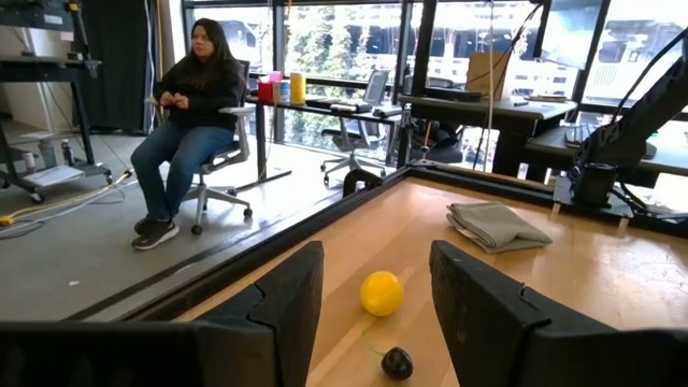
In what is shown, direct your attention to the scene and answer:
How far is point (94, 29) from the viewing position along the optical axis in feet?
11.501

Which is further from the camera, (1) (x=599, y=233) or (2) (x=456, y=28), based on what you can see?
(2) (x=456, y=28)

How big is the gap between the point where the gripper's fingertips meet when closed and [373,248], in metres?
0.385

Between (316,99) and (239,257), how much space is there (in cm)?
206.4

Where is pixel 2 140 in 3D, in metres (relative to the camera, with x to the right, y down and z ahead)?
(-2.344, -0.389, 2.349)

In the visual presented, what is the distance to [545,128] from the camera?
3.617 feet

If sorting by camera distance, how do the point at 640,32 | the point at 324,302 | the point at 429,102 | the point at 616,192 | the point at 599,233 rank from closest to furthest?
the point at 324,302 → the point at 599,233 → the point at 616,192 → the point at 429,102 → the point at 640,32

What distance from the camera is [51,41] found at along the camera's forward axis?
2427mm

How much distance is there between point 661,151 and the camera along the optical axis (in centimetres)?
88.9

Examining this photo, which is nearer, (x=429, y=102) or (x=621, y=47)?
(x=429, y=102)

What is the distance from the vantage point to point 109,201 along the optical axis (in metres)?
2.499

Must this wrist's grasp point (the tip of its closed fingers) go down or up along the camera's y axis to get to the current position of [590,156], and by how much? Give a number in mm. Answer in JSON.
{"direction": "up", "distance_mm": 93}

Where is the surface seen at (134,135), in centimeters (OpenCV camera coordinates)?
(-237.7, -68.8, 387.1)

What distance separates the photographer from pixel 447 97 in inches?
43.68

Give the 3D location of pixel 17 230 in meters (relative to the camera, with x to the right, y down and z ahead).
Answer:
(-1.953, 0.197, 2.043)

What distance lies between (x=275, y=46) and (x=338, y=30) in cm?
67.0

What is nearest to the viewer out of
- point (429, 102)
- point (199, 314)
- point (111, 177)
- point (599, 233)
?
point (199, 314)

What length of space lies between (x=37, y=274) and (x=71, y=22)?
1.709 meters

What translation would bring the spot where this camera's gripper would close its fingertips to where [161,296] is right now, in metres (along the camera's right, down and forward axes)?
(-0.192, 0.078, 0.230)

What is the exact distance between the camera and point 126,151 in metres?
3.472

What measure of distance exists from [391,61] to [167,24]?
2307 millimetres

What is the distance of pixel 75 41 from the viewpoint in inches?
91.77

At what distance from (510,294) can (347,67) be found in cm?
356.0

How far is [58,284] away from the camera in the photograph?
1615 millimetres

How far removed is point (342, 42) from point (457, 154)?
1.650 meters

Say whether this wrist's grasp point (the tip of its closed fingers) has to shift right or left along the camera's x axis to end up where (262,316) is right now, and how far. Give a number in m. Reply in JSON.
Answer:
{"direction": "left", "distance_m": 0.025}
